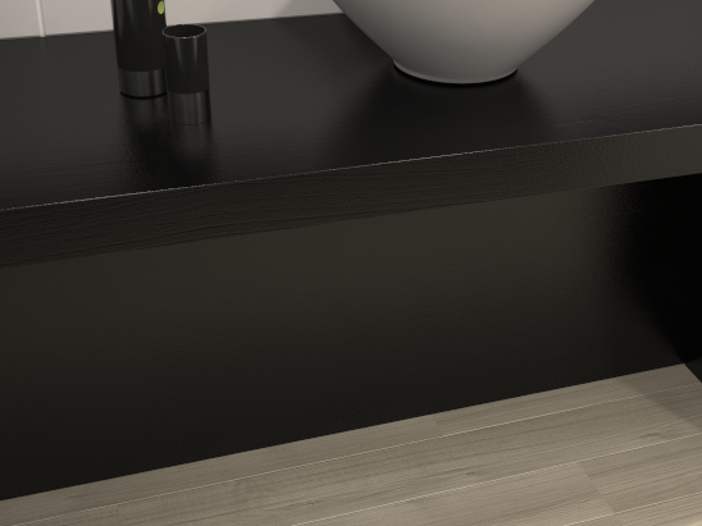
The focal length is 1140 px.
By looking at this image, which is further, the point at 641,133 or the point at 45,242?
the point at 641,133

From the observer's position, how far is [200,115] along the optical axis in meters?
1.68

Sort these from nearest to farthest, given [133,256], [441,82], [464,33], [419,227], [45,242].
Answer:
[45,242]
[464,33]
[441,82]
[133,256]
[419,227]

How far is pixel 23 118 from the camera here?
1702 millimetres

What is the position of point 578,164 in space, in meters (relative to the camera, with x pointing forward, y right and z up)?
(1.66, 0.34, 0.15)

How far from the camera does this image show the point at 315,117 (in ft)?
5.61

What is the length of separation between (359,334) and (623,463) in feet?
1.97

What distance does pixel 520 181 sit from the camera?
1649 mm

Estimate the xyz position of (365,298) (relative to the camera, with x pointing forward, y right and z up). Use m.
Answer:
(2.26, 0.03, -0.07)

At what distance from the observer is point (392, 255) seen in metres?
2.23

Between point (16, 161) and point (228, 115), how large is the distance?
313mm

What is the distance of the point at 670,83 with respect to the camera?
1839 mm

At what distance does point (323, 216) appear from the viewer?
159 cm

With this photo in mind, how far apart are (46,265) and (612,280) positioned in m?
1.16

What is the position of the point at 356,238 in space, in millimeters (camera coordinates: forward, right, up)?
(2183, 12, 47)

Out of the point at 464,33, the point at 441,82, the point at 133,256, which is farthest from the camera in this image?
the point at 133,256

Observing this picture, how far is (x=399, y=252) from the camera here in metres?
2.23

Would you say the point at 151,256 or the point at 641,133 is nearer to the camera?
the point at 641,133

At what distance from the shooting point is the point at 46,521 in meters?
2.20

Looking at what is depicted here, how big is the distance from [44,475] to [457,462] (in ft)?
2.63

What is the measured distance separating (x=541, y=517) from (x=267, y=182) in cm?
100

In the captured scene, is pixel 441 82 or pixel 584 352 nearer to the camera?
pixel 441 82

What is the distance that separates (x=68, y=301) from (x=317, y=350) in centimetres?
49
